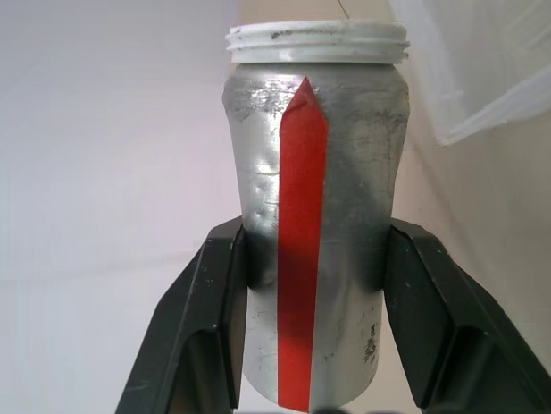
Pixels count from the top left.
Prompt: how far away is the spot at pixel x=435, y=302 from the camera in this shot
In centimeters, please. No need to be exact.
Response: about 6 cm

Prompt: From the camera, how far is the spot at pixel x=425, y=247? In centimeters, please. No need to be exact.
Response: about 7 cm

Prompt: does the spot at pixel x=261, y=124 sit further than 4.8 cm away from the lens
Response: yes

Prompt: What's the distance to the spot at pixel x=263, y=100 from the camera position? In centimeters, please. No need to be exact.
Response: about 7 cm

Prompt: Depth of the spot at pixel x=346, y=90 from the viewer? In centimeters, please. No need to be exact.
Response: about 7 cm

